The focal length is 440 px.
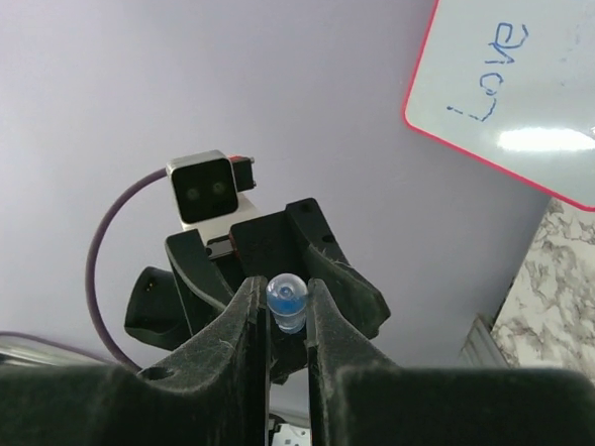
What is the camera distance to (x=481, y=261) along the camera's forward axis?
0.716 m

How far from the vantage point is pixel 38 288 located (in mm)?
815

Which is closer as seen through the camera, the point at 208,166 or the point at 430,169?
the point at 208,166

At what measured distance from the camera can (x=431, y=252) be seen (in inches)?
28.31

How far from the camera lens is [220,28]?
2.090 ft

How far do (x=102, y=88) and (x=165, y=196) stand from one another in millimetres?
188

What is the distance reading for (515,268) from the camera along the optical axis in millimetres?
713

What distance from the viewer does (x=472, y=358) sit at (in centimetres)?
73.7

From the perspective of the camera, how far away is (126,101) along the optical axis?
2.240ft

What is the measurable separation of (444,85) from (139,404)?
0.625 meters

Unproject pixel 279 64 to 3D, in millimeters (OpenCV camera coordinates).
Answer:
(-26, -232, 646)

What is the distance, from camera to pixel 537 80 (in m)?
0.500

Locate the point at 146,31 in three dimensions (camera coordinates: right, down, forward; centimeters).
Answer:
(-21.9, -27.9, 64.6)

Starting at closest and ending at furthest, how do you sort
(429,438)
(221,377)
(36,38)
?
1. (429,438)
2. (221,377)
3. (36,38)

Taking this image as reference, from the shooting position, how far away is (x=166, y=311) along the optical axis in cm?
33.0

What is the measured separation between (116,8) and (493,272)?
0.711 meters

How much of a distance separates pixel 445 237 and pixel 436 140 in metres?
0.174

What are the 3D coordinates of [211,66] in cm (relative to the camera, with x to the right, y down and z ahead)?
(-12.7, -23.3, 65.6)

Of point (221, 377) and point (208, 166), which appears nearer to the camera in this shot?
point (221, 377)

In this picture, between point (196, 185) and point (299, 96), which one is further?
point (299, 96)

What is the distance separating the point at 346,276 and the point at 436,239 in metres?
0.528

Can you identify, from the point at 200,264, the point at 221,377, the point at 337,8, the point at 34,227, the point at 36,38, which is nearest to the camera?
the point at 221,377

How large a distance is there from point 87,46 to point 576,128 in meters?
0.668
